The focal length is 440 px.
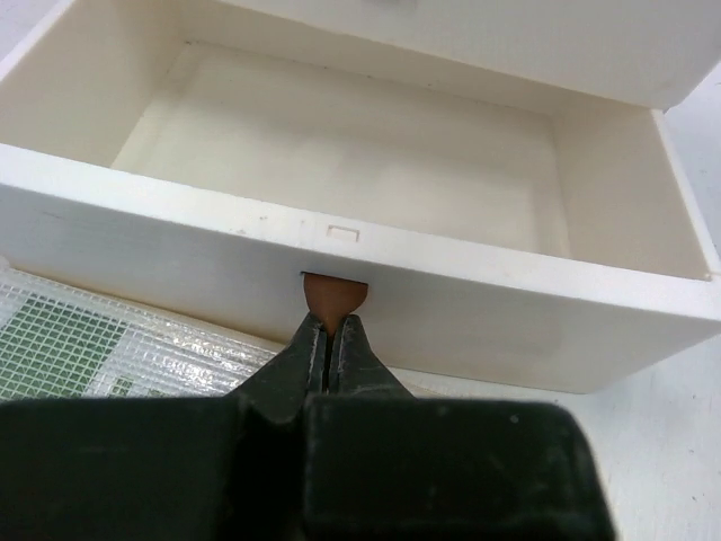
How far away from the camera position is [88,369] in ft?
0.537

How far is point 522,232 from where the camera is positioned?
0.757 feet

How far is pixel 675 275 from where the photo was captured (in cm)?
14.8

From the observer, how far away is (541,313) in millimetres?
129

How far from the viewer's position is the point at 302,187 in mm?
226

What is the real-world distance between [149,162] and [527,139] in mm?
214

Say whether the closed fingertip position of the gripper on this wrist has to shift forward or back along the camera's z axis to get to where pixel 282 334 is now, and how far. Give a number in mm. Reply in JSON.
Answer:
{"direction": "forward", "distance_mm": 22}

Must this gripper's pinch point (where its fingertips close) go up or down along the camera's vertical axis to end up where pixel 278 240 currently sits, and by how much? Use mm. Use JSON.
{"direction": "up", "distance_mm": 26}

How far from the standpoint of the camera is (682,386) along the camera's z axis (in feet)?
0.650

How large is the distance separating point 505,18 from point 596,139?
0.090 meters

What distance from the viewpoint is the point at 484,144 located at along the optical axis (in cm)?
25.8

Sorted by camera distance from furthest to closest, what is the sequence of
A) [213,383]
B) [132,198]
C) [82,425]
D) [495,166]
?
[495,166] > [213,383] > [132,198] > [82,425]

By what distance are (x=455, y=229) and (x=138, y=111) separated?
0.576ft

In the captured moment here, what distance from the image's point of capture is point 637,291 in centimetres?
12.3

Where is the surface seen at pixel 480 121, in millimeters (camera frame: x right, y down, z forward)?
(78, -93, 267)

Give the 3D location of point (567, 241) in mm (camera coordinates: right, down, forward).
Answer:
(112, -17, 230)

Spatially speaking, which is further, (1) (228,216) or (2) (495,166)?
(2) (495,166)

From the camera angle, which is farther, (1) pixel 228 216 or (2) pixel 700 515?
(2) pixel 700 515

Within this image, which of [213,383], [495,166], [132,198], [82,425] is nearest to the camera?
[82,425]

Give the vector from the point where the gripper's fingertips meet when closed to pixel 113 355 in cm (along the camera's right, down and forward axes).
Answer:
(-8.6, 1.4, 1.8)

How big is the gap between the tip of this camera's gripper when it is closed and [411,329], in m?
0.026

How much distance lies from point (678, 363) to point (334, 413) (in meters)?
0.231

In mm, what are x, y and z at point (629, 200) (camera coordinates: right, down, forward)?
(115, -31, 182)

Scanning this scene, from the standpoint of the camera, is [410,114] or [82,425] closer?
[82,425]

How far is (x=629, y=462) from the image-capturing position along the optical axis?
0.580 ft

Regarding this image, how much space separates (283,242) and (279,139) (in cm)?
14.0

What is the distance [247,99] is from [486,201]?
0.145 m
